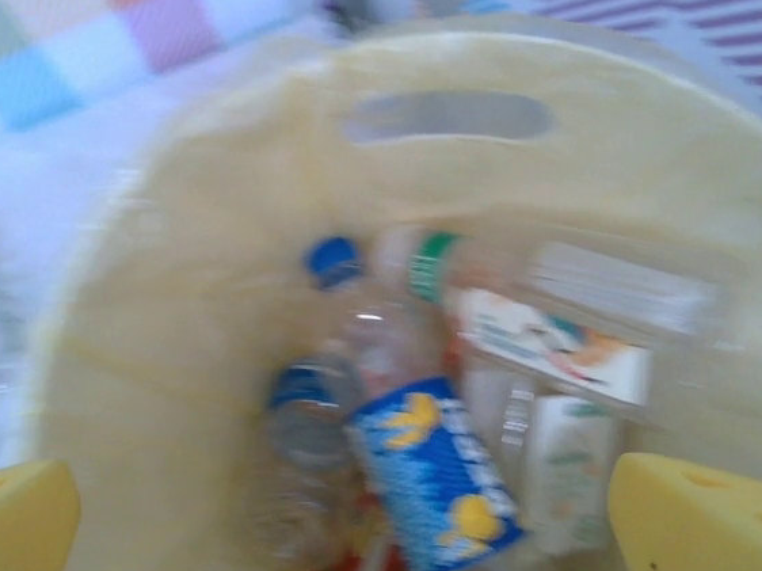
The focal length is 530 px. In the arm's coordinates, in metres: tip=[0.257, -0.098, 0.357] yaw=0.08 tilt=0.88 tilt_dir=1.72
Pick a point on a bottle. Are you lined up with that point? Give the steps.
Bottle: at (452, 509)
Spot straight below the gripper: (372, 509)
Offset right in the image ≈ 0.035 m
Offset up in the image ≈ -0.002 m
Image right, in the arm's axes = (cos(yaw), sin(yaw)) = (cos(0.08), sin(0.08)) = (0.997, 0.080)
Image up, in the arm's axes = (-sin(yaw), cos(yaw)) = (-0.080, 0.997)
Move = offset right × image right + offset up × image up = 0.035 × (0.997, 0.080) + (-0.002) × (-0.080, 0.997) = (0.035, 0.001) m
New position = tip + move = (0.257, -0.098) + (0.035, 0.001) = (0.292, -0.097) m
Distance to move = √(0.035² + 0.001²) = 0.035 m
Lined up (within 0.02 m)? 0.035 ≥ 0.02, so no
